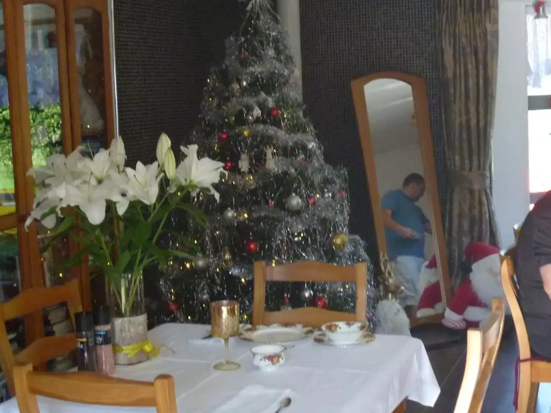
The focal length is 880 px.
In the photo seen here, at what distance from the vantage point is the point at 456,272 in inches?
223

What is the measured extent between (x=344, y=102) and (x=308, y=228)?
64.9 inches

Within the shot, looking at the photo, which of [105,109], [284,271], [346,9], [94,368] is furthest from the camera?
[346,9]

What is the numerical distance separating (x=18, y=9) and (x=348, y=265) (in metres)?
2.04

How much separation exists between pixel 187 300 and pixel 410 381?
214cm

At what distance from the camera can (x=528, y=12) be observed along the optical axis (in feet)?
18.1

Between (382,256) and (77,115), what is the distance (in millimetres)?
2291

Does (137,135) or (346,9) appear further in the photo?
(346,9)

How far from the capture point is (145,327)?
2.61 m

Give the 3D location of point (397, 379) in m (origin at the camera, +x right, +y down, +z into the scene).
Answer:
(0.33, 0.47, 2.42)

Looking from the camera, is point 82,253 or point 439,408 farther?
point 439,408

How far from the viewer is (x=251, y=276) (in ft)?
14.7

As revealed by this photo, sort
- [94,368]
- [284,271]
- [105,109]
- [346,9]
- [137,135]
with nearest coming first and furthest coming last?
[94,368]
[284,271]
[105,109]
[137,135]
[346,9]

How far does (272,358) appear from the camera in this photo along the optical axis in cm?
243

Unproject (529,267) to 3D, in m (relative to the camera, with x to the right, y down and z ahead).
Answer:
(0.94, 0.23, 3.22)

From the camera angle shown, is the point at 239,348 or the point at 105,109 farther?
the point at 105,109

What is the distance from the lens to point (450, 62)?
557 centimetres

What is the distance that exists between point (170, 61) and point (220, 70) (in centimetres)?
56

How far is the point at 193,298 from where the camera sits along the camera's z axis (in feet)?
14.7

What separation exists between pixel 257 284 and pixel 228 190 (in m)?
1.44

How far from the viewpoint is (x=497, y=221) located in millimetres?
5685

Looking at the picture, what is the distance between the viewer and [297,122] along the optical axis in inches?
182

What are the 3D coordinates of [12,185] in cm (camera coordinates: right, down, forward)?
(-102, -8, 347)
